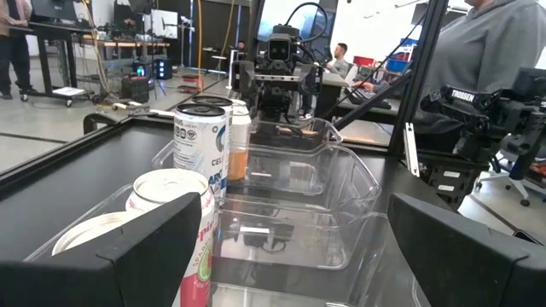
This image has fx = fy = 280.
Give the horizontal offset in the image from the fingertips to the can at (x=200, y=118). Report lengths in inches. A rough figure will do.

4 in to the left.

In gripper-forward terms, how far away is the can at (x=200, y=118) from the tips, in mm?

187 mm.

